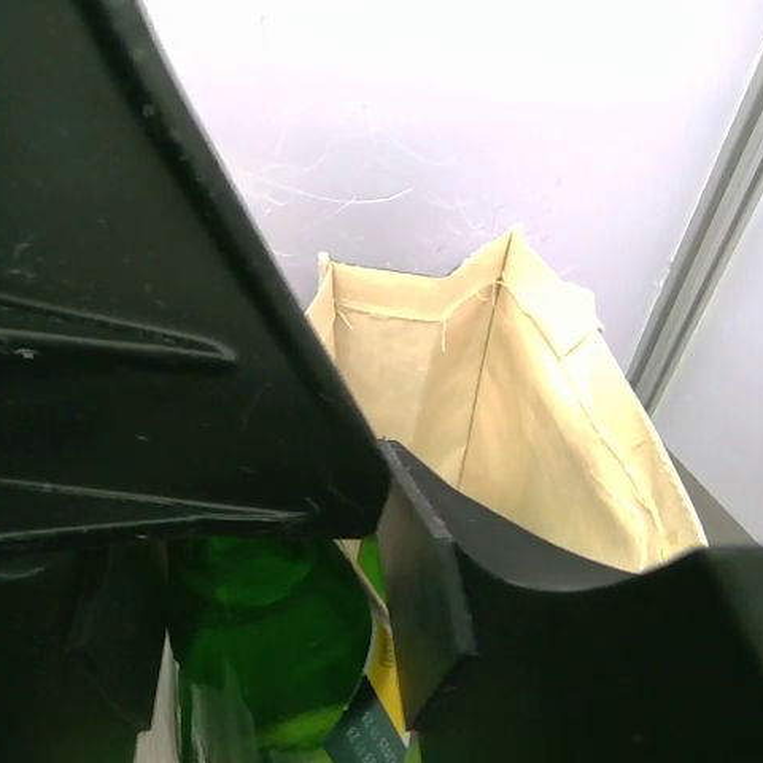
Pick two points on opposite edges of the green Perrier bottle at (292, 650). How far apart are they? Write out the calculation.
True span ≈ 3.5 cm
Edges: (174, 650), (367, 650)
Span in pixels = 367 − 174 = 193 px
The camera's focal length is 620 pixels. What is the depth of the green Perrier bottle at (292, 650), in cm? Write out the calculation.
Distance from the camera = focal length × true span ÷ span in pixels = 620 × 3.5 ÷ 193 = 11.2 cm
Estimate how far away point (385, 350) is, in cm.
39.9
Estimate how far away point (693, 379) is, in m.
0.595
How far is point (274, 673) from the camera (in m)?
0.107
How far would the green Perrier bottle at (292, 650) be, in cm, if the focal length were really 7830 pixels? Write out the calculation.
Distance from the camera = focal length × true span ÷ span in pixels = 7830 × 3.5 ÷ 193 = 142.0 cm
